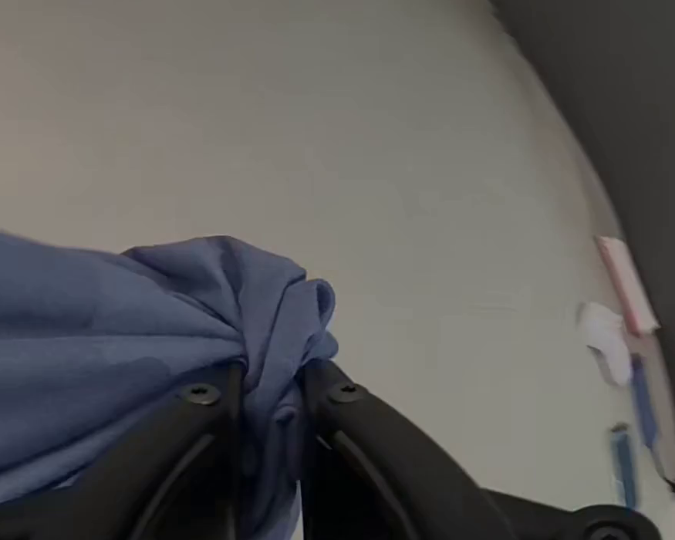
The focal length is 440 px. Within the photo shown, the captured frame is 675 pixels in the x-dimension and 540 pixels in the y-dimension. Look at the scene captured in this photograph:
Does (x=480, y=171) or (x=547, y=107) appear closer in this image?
(x=480, y=171)

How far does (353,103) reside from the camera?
511 mm

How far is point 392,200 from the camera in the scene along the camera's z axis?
475mm

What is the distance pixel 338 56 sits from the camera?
1.776 ft

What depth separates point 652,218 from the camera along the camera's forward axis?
82.5cm

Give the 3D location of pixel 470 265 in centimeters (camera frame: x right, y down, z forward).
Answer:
(15.7, -0.1, 51.0)

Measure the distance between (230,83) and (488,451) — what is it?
0.455m

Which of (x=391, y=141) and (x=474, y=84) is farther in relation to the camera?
(x=474, y=84)

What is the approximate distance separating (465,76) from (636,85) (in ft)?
1.571

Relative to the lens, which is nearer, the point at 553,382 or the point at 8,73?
the point at 8,73

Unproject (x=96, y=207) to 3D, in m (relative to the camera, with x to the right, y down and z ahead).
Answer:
(-0.172, -0.039, 0.280)

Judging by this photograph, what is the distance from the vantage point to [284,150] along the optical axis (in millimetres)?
411

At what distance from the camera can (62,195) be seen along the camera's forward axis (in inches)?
10.53

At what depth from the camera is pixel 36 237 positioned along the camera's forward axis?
247 mm

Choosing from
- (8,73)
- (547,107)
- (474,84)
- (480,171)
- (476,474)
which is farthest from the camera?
(547,107)

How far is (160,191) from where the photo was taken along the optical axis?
12.46 inches

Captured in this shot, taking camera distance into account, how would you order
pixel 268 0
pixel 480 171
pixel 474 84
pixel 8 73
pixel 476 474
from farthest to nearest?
pixel 474 84, pixel 480 171, pixel 268 0, pixel 476 474, pixel 8 73

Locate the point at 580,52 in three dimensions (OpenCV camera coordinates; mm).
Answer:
(664, -523, 954)

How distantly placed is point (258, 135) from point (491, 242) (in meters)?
0.334

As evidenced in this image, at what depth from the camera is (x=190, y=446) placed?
7.8 centimetres

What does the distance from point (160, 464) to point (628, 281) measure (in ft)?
3.177

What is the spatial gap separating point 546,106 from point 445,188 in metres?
0.655

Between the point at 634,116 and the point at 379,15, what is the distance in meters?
0.659
